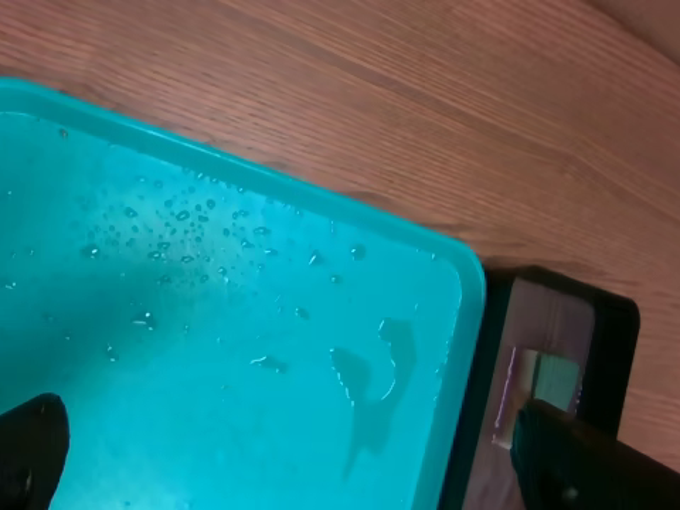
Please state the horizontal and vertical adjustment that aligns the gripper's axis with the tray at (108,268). 11.2 cm left; 5.9 cm down.
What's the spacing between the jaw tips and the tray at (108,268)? 21.9 cm.
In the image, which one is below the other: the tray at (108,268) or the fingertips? The fingertips.
